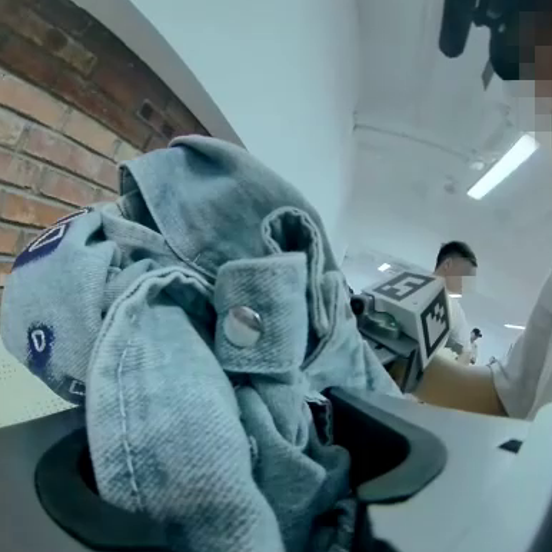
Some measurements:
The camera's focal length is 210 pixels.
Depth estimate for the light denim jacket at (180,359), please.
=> About 0.07 m
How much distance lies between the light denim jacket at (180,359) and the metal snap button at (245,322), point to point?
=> About 0.03 m
